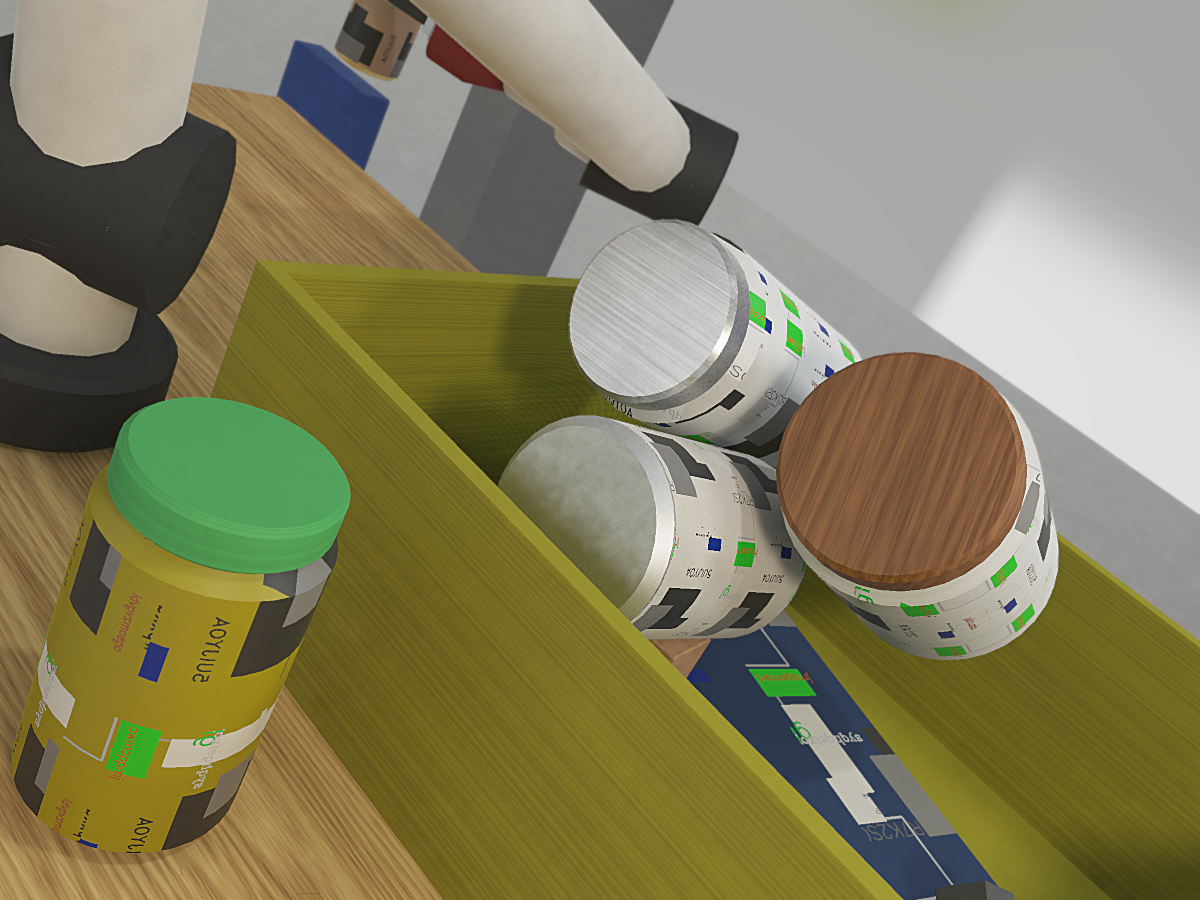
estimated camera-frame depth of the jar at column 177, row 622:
29.7cm
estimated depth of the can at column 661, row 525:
37.2cm
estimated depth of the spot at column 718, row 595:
40.9cm
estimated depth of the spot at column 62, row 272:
45.4cm
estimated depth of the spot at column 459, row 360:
51.4cm
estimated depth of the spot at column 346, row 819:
38.7cm
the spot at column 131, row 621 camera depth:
29.8cm
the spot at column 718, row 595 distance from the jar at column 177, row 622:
18.3cm
